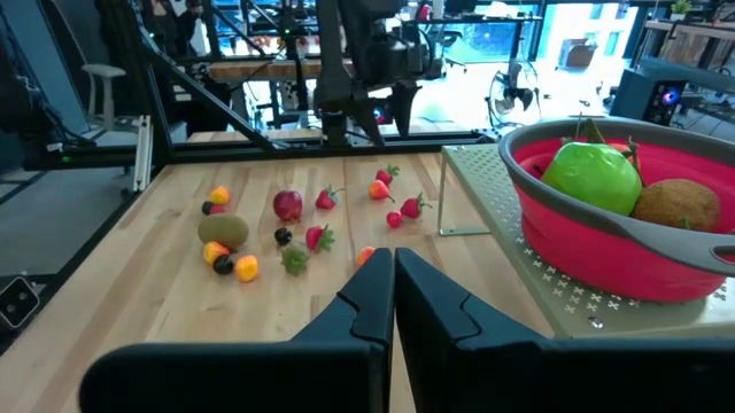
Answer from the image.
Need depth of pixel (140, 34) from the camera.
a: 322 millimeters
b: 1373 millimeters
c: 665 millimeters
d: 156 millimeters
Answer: c
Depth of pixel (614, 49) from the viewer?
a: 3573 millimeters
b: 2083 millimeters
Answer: a
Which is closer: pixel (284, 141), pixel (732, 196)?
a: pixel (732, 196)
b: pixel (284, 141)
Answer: a
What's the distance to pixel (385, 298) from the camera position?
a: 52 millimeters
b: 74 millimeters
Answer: b
